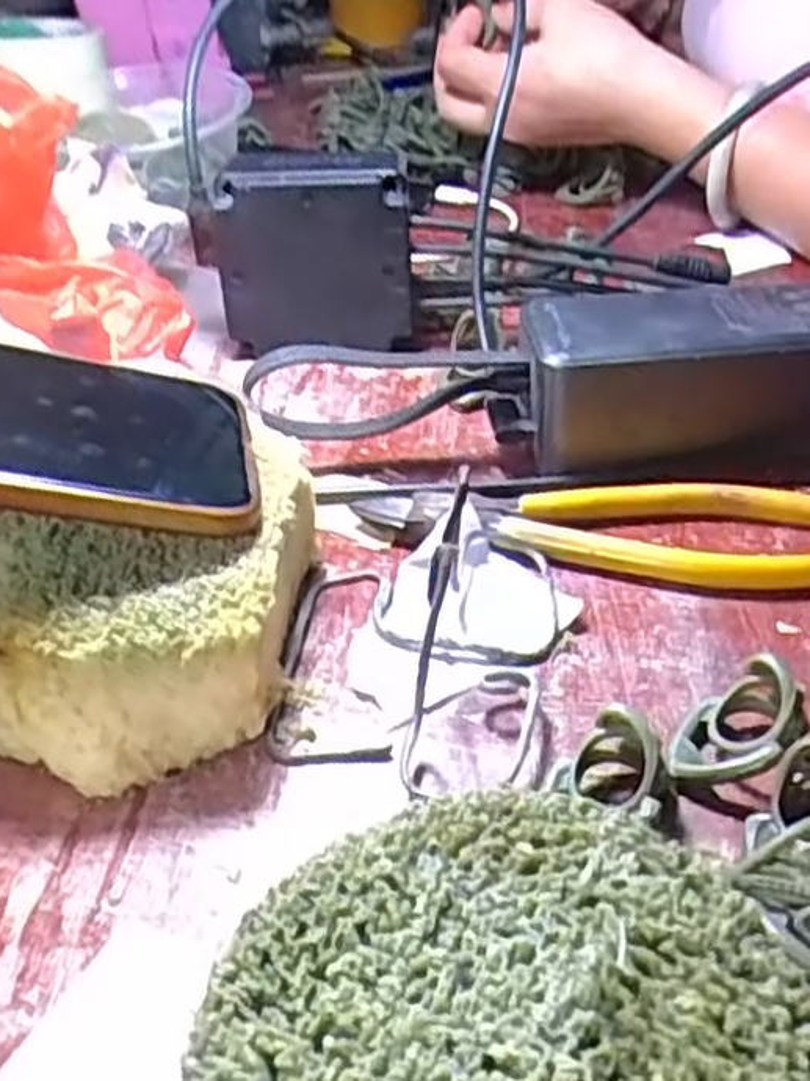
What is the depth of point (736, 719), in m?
0.26
